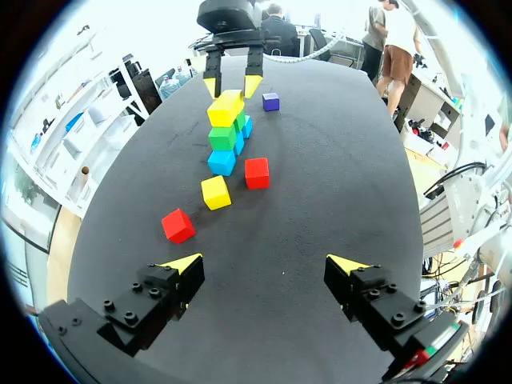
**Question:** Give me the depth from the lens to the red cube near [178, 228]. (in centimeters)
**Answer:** 18.8 cm

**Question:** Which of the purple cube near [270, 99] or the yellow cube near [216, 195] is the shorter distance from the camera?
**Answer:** the yellow cube

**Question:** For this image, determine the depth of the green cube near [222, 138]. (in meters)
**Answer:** 0.216 m

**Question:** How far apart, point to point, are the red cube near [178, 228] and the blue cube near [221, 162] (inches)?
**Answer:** 4.2 in

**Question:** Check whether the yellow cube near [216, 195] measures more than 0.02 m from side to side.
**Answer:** yes

